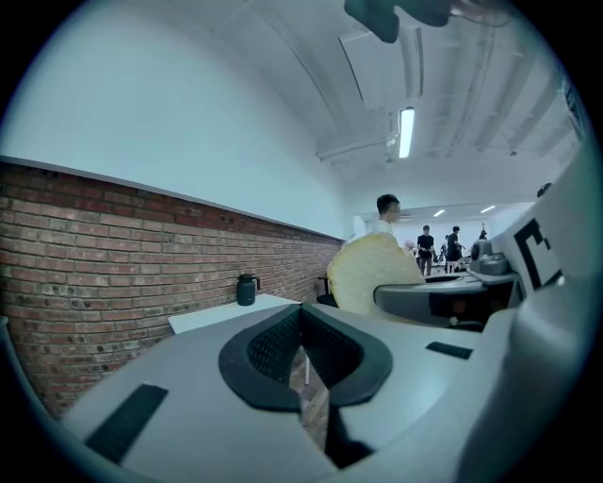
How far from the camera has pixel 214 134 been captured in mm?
698

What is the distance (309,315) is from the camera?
0.304ft

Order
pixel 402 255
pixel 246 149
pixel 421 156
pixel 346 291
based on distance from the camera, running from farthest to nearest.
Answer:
1. pixel 421 156
2. pixel 246 149
3. pixel 346 291
4. pixel 402 255

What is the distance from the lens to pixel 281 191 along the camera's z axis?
130.4 centimetres

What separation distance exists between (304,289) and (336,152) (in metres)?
2.171

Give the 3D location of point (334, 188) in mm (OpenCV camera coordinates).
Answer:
(698, -1051, 2813)

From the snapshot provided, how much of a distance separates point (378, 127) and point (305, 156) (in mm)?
1500

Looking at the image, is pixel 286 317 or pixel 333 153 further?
pixel 333 153

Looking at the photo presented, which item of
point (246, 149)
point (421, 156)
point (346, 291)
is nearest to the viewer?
point (346, 291)

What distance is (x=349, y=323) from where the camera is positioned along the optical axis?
0.077 m

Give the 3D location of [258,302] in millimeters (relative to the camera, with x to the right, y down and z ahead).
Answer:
(-311, 475, 983)

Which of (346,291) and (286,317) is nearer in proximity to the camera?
(286,317)

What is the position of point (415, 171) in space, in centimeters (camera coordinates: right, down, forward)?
(277.1, -162.1, 266.1)

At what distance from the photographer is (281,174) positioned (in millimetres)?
1310

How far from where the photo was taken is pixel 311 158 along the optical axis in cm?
194.2

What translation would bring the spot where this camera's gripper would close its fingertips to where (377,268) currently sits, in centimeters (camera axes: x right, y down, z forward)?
(7.6, -2.1, 3.3)

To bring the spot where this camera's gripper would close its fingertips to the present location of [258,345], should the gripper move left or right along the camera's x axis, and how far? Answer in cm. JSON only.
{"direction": "left", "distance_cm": 3.0}

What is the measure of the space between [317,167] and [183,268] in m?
2.152

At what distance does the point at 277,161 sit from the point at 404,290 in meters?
1.431

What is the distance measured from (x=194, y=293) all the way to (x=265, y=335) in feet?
3.089

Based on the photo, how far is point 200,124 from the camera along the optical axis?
1.988ft

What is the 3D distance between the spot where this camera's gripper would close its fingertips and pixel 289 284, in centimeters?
153.7

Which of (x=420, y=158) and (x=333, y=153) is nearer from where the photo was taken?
(x=333, y=153)

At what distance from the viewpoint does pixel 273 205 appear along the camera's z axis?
3.938 ft

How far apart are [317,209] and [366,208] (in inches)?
79.27

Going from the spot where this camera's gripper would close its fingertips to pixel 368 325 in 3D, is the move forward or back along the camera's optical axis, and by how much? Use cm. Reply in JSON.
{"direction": "back", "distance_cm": 3.8}

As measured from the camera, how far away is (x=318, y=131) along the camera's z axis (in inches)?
81.62
